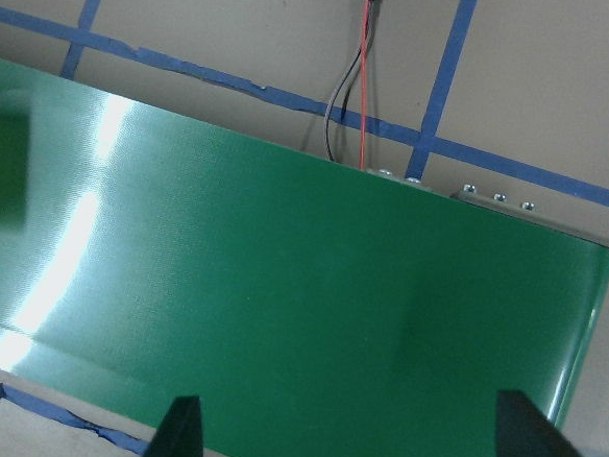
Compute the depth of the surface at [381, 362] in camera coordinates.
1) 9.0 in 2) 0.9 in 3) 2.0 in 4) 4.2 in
1) 9.0 in
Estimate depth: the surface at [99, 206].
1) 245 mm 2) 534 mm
1) 245 mm
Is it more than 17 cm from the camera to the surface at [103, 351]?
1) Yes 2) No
1) Yes
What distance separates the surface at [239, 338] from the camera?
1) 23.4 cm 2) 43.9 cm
1) 23.4 cm
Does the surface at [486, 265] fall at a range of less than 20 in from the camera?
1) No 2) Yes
2) Yes
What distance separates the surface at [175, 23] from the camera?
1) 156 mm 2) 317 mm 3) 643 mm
2) 317 mm
